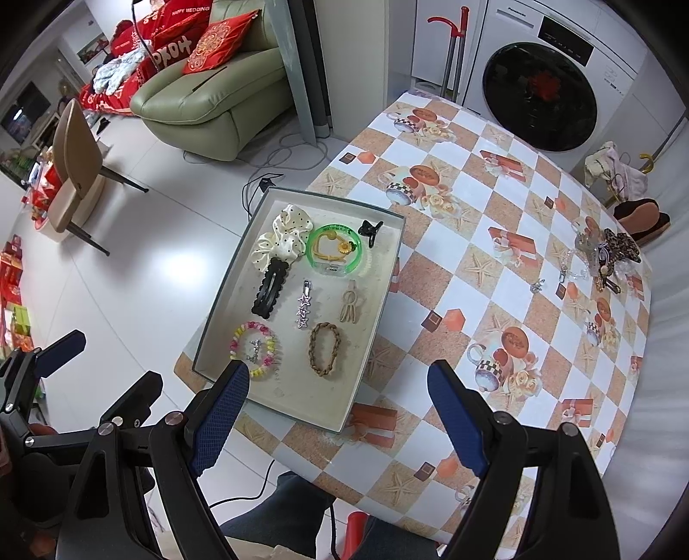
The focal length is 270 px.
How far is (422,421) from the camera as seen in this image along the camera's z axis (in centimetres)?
30.0

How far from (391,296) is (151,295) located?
114.4cm

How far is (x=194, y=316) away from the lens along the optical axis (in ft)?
3.176

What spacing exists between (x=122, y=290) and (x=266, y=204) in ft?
3.922

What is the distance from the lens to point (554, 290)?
32.4cm

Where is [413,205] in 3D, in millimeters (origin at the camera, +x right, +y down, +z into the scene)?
(116, -137, 382)

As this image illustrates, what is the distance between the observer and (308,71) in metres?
0.737

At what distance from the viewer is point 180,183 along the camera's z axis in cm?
116.4

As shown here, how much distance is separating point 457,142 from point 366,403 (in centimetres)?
47.7

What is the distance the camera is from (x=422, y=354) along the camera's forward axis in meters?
0.323

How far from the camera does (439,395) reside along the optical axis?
101 mm

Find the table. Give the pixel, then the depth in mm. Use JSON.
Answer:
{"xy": [508, 276], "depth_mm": 339}

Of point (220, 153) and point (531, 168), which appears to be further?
point (220, 153)

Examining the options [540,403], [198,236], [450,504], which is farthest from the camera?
[198,236]

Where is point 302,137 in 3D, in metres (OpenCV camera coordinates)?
(-0.179, -0.788, 1.156)

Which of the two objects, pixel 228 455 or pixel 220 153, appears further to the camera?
pixel 220 153

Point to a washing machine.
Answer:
(543, 95)

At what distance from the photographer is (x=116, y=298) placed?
102.5 centimetres

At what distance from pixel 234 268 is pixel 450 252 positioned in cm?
30.8
